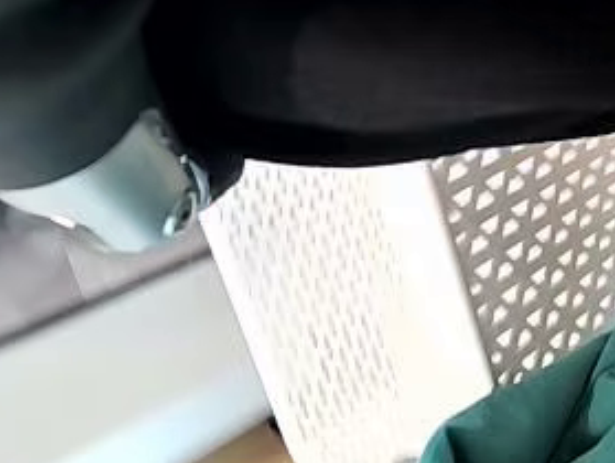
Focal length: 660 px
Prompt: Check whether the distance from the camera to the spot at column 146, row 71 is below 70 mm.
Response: No.

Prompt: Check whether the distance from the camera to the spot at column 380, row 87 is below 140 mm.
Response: Yes.

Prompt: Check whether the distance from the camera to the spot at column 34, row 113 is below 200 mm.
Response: Yes.

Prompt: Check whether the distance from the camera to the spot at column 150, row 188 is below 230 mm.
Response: Yes.

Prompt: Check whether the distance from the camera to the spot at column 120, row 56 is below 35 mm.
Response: No.

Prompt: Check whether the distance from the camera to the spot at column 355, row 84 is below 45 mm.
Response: No.

